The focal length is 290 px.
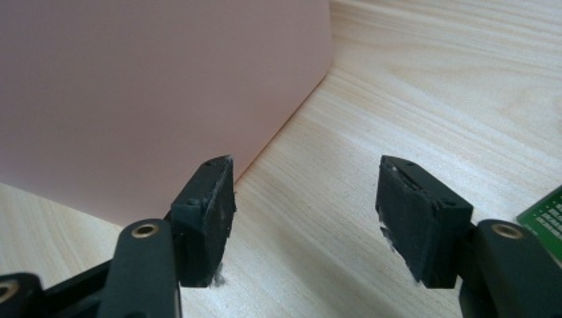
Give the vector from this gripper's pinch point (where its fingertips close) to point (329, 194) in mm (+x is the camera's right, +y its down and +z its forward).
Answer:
(14, 10, 25)

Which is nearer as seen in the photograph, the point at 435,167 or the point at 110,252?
the point at 435,167

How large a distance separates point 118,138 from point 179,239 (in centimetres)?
3.3

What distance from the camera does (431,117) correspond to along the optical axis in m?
0.144

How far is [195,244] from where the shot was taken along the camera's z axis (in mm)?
70

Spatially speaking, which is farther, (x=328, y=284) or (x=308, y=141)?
(x=308, y=141)

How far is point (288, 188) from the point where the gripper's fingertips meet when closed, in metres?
0.034

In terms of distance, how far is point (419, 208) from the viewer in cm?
7.4

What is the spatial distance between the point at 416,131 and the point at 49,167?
5.78 inches

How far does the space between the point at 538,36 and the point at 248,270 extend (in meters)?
0.190

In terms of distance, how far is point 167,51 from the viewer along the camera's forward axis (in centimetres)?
7.6

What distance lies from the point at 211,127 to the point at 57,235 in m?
0.136

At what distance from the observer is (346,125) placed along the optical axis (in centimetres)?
15.4

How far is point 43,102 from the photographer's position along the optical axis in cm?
7.3

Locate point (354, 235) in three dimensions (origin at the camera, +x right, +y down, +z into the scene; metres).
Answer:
(0.032, 0.033, 0.126)

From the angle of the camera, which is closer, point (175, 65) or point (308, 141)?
point (175, 65)

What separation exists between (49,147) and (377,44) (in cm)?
17.0

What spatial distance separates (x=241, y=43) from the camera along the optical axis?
0.094 meters

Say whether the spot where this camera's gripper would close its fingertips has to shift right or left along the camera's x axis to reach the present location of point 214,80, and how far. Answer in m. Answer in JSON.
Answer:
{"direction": "left", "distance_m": 0.030}

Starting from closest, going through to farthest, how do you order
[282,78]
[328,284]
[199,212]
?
[199,212]
[328,284]
[282,78]

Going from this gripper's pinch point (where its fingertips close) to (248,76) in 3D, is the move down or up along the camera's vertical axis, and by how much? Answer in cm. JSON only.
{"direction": "up", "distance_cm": 4.0}

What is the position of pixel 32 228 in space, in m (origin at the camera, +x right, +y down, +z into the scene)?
(-0.151, 0.042, 0.174)

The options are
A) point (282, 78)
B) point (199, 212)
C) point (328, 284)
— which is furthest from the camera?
point (282, 78)

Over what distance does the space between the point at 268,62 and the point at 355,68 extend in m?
0.066

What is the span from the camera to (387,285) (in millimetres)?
113

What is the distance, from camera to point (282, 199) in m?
0.142

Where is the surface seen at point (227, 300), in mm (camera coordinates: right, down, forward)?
(-23, 62, 126)
